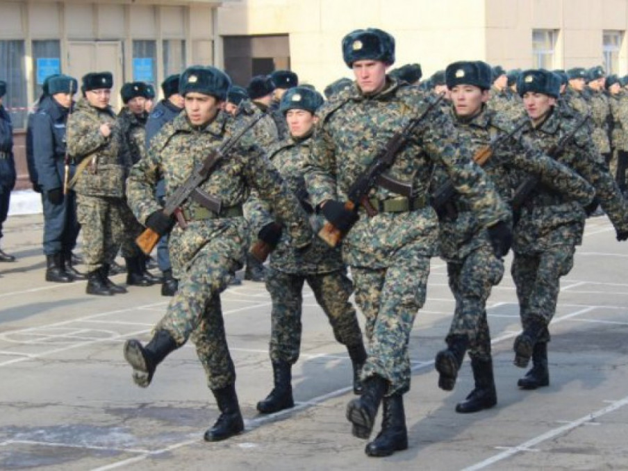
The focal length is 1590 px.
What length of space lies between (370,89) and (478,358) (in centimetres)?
194

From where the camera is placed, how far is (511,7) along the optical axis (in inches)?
1253

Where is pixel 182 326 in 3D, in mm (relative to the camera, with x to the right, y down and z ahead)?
(-671, 466, 8116)

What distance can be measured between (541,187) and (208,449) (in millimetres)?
2834

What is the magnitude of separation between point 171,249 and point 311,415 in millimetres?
1389

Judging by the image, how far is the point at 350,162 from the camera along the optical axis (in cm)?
833

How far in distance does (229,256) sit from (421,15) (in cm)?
2374

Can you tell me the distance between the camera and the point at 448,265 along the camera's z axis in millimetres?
9377

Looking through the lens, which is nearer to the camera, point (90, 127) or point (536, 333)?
point (536, 333)

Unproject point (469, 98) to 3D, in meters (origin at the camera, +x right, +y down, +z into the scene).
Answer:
(0.92, -0.81, 9.38)

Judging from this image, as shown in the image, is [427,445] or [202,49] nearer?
[427,445]

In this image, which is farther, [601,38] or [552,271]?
[601,38]

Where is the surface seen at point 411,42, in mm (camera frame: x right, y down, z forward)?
(1956, -3878, 31812)

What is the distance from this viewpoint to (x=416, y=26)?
104 feet

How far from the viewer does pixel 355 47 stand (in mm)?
8201

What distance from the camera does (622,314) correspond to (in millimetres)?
13078

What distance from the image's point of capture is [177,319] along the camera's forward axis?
8132 millimetres

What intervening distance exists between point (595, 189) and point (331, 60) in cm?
2318

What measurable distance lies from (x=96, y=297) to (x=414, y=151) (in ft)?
22.9

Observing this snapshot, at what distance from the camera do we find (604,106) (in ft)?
74.3

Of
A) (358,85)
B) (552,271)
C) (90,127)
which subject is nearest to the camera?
(358,85)

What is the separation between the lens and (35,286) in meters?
15.5

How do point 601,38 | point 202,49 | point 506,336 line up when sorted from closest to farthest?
point 506,336 < point 202,49 < point 601,38
